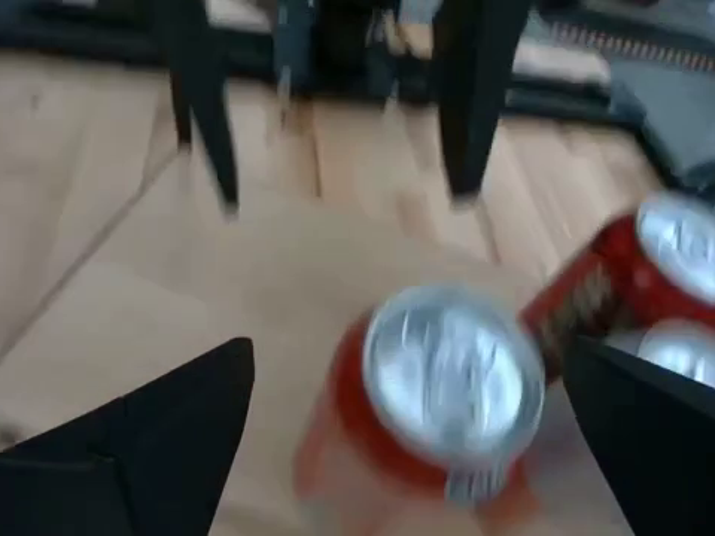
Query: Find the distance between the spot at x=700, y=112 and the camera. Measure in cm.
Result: 238.3 cm.
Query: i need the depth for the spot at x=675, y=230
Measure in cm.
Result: 20.0 cm.
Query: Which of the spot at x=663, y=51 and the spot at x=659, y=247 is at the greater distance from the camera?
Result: The spot at x=663, y=51.
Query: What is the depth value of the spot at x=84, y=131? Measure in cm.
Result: 37.7 cm.
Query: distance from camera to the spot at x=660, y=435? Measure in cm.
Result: 7.5 cm.
